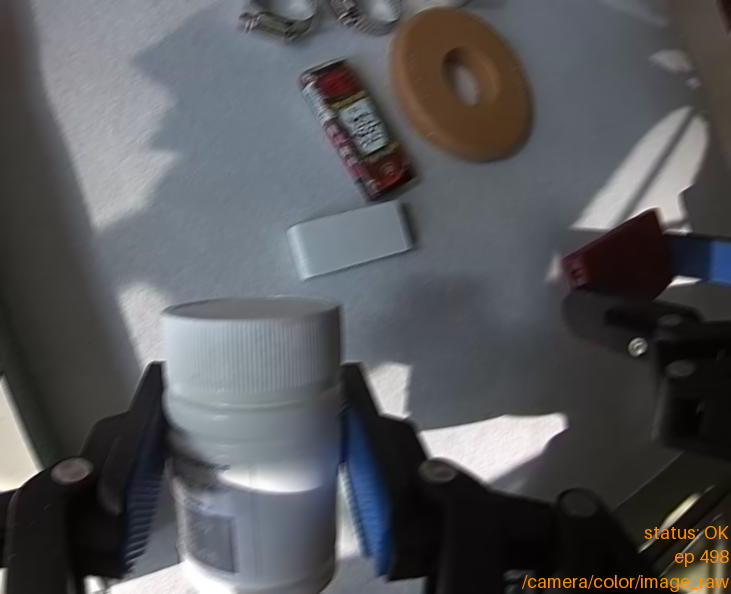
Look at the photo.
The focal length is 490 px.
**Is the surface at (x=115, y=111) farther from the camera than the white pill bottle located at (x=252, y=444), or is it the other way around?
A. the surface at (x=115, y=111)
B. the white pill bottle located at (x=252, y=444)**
A. the surface at (x=115, y=111)

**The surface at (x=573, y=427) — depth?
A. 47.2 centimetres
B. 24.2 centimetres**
B. 24.2 centimetres

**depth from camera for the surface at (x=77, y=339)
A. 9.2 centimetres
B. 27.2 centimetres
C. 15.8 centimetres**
C. 15.8 centimetres

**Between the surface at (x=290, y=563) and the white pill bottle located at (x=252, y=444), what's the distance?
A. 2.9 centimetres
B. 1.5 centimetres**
A. 2.9 centimetres

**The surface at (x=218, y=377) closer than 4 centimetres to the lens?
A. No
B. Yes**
A. No

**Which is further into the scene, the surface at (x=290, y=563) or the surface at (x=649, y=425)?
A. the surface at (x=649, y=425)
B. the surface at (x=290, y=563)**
A. the surface at (x=649, y=425)

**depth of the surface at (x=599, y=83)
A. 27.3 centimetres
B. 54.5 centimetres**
A. 27.3 centimetres

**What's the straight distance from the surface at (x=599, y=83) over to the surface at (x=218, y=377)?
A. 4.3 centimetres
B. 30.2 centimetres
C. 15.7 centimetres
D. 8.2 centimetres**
B. 30.2 centimetres

